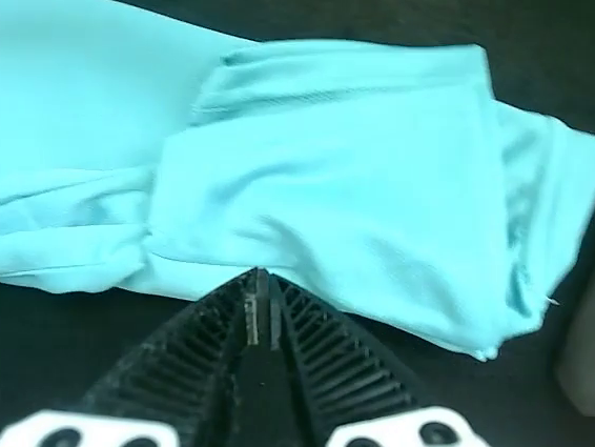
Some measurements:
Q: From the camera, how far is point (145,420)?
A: around 8.1 cm
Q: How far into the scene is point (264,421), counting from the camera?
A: around 21.5 cm
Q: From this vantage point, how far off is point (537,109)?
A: around 19.5 cm
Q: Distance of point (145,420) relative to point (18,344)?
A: around 16.1 cm
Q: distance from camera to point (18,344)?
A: around 20.9 cm
